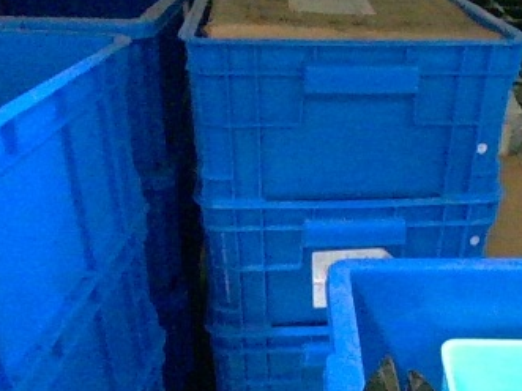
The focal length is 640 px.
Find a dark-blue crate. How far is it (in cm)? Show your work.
Position in the image: (300, 120)
Edges: (193, 90), (508, 90)
Size in pixels = 508 - 193 = 315 px
Physical size ≈ 29.6 cm
Distance from the camera = focal length * physical size / size in pixels = 640 * 29.6 / 315 = 60.1 cm
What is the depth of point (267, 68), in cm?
56.7
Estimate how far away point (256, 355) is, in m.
0.72
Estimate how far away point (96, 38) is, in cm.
55.6
